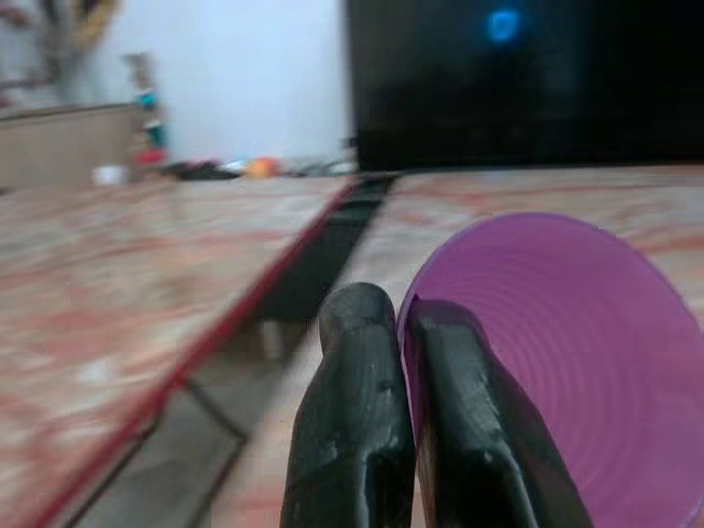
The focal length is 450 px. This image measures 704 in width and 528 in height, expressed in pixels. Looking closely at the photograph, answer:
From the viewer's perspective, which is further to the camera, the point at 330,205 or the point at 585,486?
the point at 330,205

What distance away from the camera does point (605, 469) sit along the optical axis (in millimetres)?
106

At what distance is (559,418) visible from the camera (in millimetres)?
122

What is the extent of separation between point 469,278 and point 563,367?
0.038m

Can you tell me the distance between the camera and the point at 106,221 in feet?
2.708

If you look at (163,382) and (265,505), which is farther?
(163,382)

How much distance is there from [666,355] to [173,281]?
488 mm

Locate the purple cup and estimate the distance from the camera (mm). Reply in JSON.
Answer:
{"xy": [561, 352], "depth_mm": 128}

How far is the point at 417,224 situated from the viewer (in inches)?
24.35

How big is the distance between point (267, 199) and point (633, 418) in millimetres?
795

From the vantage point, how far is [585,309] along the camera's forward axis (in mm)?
125

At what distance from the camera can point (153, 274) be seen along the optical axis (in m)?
0.533

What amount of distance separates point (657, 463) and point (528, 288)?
0.165 feet

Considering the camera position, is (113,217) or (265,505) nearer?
(265,505)

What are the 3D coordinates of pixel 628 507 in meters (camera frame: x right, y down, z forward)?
(0.059, 0.053, 0.096)

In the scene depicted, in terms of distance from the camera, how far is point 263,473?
0.786ft

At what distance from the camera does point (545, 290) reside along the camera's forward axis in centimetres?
12.6

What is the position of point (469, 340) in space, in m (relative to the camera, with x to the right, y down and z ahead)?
(0.019, 0.013, 0.073)
